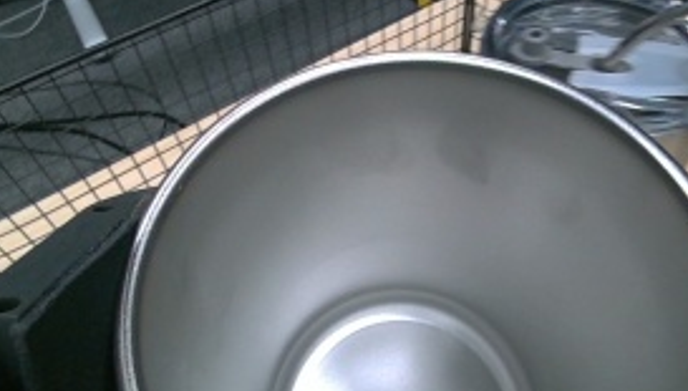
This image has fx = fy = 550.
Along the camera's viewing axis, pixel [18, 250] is fifteen inches out.
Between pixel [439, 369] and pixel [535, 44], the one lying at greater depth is pixel [535, 44].
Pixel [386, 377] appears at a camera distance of four inches.
